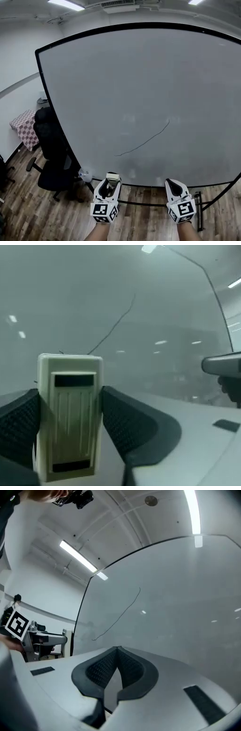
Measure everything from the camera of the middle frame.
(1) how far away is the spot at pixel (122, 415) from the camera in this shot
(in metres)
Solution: Approximately 0.097 m
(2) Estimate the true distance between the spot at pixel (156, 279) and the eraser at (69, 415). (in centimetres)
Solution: Approximately 52.8 cm
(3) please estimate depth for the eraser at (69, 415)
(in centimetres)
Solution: Approximately 11.1 cm
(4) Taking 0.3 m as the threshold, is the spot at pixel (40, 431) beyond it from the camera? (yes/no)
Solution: No
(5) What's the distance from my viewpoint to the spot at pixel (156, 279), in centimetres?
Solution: Approximately 45.7 cm
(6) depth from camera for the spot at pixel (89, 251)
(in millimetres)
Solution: Approximately 312 mm
